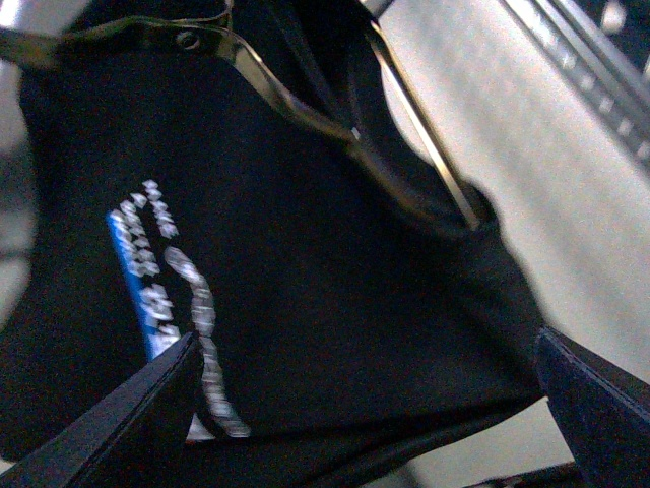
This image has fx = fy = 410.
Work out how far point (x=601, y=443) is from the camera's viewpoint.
8.0 centimeters

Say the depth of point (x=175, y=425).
8.6 centimeters

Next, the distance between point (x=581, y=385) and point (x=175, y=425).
8.7 centimeters

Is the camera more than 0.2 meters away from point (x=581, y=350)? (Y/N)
N

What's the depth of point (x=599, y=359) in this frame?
8.5 centimeters

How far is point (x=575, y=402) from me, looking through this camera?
8.6 centimeters

